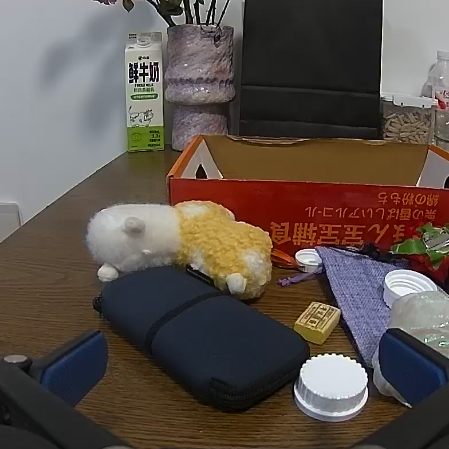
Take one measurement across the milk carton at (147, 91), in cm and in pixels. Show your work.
Real size ≈ 7.2 cm
Edge pixels: (125, 92), (163, 91)
Size in pixels = √((163 - 125)² + (92 - 91)²) = 38 px
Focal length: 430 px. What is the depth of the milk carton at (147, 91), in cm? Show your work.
Depth = focal length × real size / size in pixels = 430 × 7.2 / 38 = 81.5 cm
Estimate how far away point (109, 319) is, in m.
0.264
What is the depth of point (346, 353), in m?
0.257
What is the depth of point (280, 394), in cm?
22.4
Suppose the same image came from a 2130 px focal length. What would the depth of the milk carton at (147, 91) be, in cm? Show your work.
Depth = focal length × real size / size in pixels = 2130 × 7.2 / 38 = 403.6 cm
